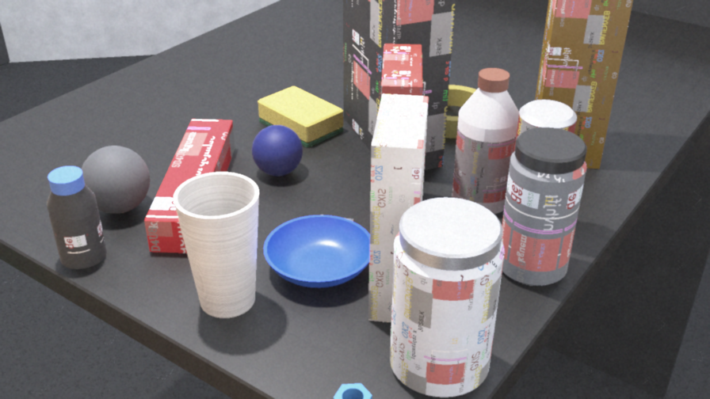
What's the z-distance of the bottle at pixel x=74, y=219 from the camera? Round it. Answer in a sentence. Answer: The range from the camera to the bottle at pixel x=74, y=219 is 75cm.
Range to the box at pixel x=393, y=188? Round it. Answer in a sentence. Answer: The distance between the lens and the box at pixel x=393, y=188 is 64cm.
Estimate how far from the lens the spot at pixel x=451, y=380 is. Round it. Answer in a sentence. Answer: The estimated depth of the spot at pixel x=451, y=380 from the camera is 63cm.
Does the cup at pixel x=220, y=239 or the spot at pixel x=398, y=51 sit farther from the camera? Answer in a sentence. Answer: When the cup at pixel x=220, y=239 and the spot at pixel x=398, y=51 are compared by camera distance, the farther is the spot at pixel x=398, y=51.
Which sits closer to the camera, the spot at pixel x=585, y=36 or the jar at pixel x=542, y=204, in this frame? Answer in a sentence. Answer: Between the spot at pixel x=585, y=36 and the jar at pixel x=542, y=204, the lens is nearest to the jar at pixel x=542, y=204.
